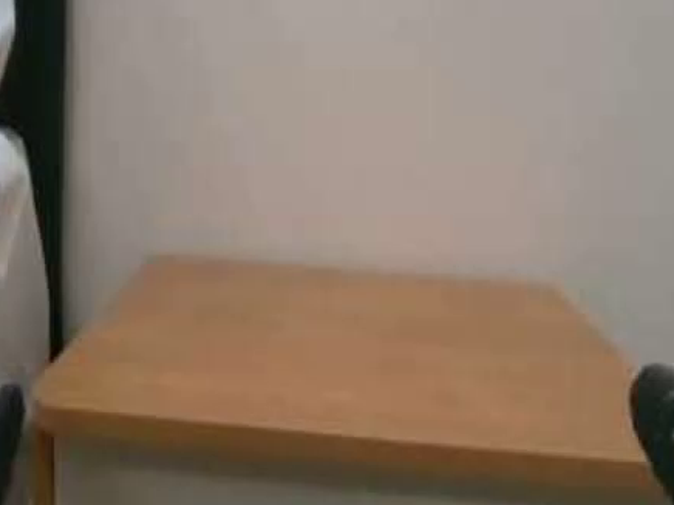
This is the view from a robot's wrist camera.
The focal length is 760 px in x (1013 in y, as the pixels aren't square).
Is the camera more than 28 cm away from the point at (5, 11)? Yes.
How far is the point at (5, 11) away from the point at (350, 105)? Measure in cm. The distance of the point at (5, 11) from the point at (350, 105) is about 31.5 cm.
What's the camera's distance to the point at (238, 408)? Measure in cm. The point at (238, 408) appears at a camera distance of 44.8 cm.
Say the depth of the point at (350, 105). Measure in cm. The point at (350, 105) lies at roughly 73.5 cm from the camera.
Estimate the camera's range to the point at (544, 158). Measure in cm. The point at (544, 158) has a depth from the camera of 74.8 cm.
